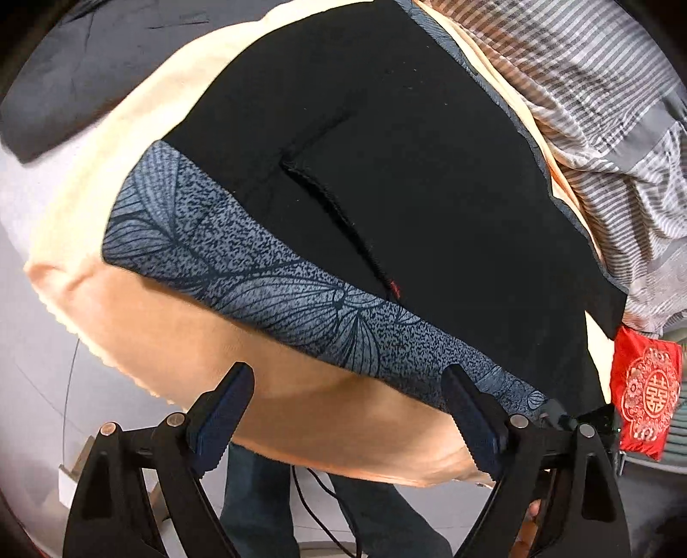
**Is there a peach sheet in view?**
yes

